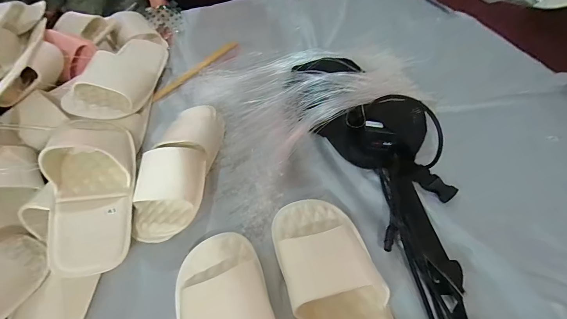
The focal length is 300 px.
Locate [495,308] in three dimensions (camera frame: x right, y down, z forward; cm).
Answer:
(24.2, 17.0, 33.8)

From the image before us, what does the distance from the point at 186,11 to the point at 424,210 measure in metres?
0.812

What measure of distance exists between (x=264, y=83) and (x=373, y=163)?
0.823 ft

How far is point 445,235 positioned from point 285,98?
31.3cm

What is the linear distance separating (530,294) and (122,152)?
0.556 meters

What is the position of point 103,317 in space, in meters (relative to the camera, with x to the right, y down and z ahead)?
(-0.217, 0.191, 0.358)

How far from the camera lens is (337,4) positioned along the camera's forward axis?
80.0cm

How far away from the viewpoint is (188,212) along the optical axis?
0.406 meters

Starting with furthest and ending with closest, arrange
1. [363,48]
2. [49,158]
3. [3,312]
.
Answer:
[363,48], [49,158], [3,312]

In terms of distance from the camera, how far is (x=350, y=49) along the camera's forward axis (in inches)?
25.98

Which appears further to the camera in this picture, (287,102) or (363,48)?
(363,48)

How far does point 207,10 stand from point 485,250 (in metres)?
0.858

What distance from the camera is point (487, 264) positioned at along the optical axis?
35.6 cm

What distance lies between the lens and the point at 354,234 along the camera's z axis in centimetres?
38.1

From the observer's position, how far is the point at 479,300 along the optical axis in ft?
1.129

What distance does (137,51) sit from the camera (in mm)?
598

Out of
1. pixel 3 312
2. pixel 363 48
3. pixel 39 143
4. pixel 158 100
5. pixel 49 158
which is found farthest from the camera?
pixel 363 48

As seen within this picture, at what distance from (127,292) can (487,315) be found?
1.407 ft

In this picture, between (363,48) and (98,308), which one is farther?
(363,48)

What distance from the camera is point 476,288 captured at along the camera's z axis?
0.349 meters

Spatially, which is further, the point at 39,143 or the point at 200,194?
the point at 39,143

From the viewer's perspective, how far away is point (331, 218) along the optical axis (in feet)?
1.312

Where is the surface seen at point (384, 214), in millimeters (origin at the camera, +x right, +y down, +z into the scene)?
(140, 77, 410)
